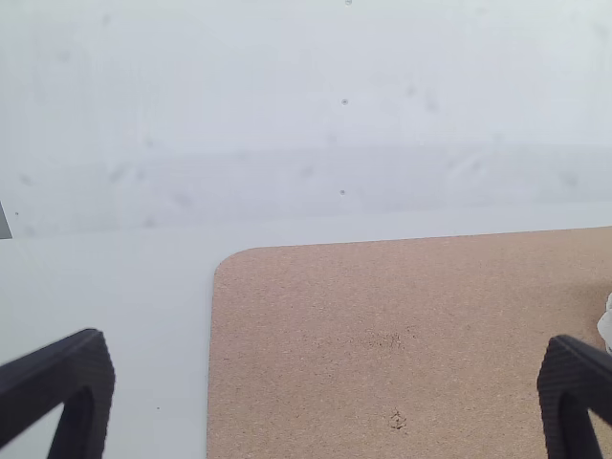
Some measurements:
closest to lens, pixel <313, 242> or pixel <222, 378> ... pixel <222, 378>
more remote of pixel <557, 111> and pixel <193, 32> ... pixel <557, 111>
